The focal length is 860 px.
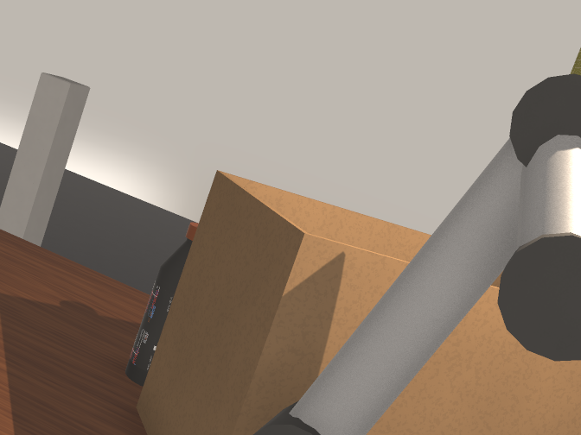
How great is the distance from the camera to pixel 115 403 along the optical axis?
2.415 ft

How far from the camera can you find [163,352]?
2.347 ft

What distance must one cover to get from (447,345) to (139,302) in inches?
21.44

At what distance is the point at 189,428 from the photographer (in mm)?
620

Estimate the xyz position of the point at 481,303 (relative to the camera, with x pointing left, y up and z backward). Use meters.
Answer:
(-0.131, -0.059, -0.596)

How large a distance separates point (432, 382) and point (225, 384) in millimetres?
144

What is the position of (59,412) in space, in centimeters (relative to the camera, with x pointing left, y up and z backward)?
(18.5, -15.6, -68.1)

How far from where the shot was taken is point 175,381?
67.2cm

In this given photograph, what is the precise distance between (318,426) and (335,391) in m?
0.023

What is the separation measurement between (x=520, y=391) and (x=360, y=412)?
0.622ft

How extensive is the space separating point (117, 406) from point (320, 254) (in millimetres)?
288

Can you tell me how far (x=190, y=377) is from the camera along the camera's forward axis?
0.645m

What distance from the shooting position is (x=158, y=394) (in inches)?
27.54

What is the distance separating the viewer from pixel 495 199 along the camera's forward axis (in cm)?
46.1

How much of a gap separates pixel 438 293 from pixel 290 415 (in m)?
0.117

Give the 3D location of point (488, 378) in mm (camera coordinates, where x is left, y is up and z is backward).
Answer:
(-140, -114, -615)

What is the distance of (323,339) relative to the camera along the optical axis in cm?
55.9

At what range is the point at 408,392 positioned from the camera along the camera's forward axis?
59.3 centimetres
